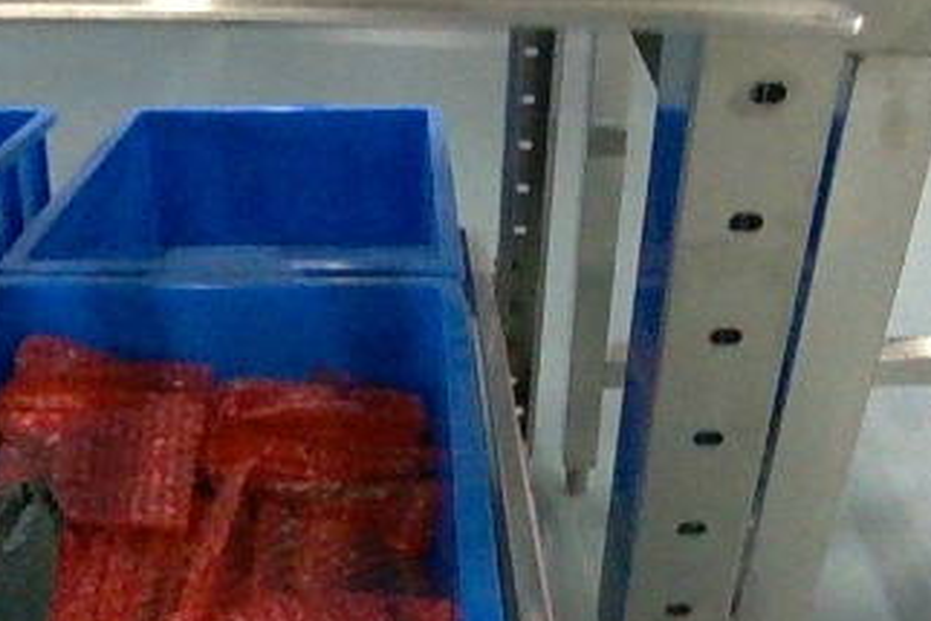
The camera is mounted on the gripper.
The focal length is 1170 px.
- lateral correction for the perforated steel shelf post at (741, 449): Right: 0.12 m.
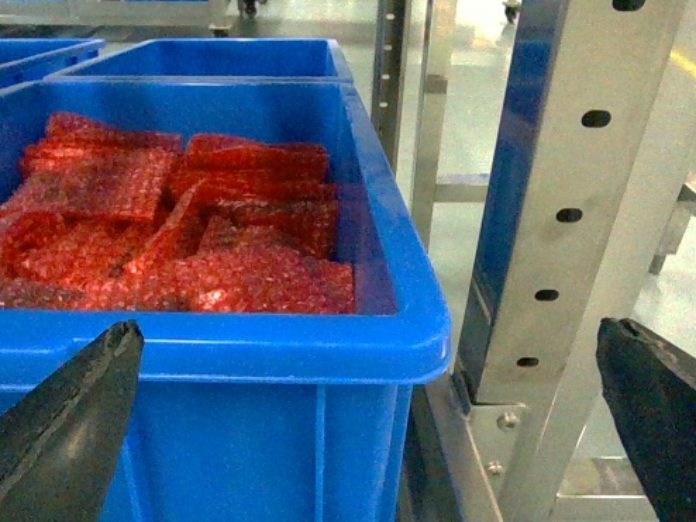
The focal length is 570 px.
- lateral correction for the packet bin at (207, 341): Left: 0.04 m.
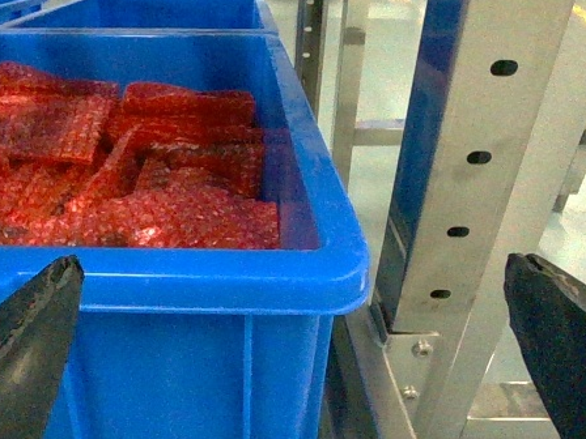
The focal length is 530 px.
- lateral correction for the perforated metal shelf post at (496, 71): Right: 0.11 m.
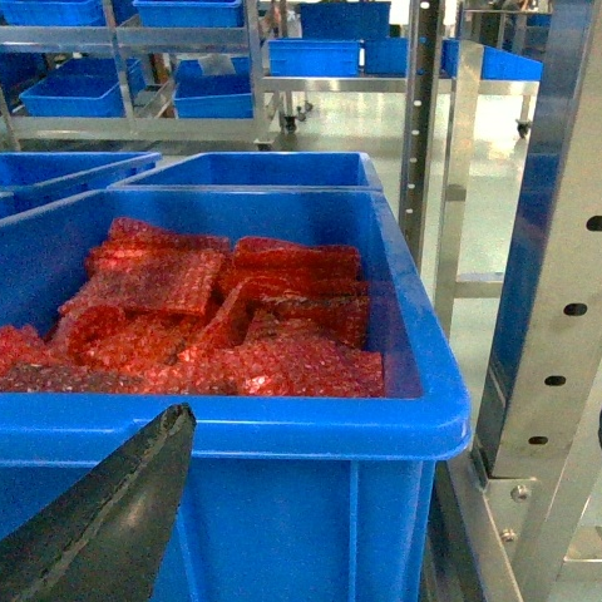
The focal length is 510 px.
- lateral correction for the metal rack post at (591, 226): Right: 0.11 m.
